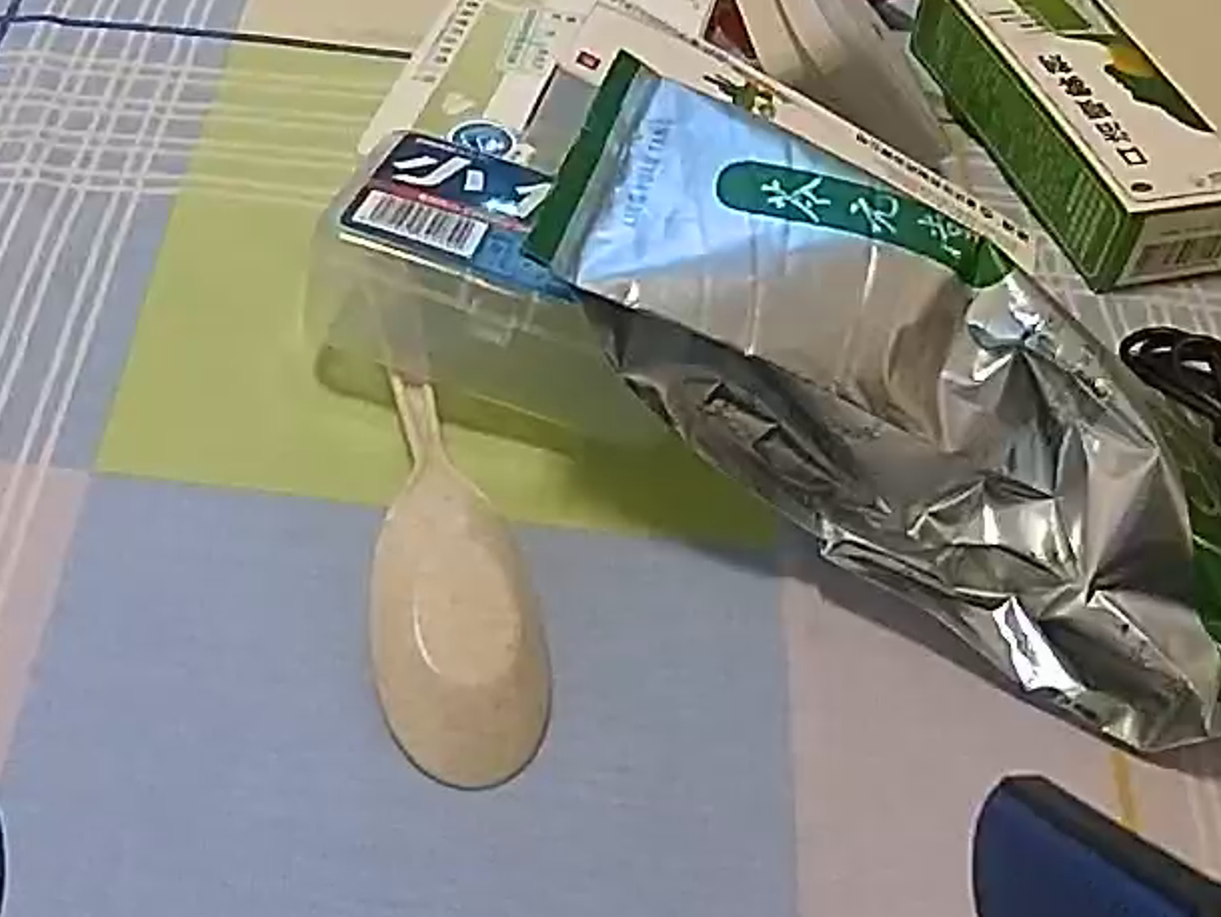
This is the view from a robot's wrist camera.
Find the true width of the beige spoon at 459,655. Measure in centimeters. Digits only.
3.0
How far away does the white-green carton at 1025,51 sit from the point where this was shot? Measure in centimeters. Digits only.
40.4
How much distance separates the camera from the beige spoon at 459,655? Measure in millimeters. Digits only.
273
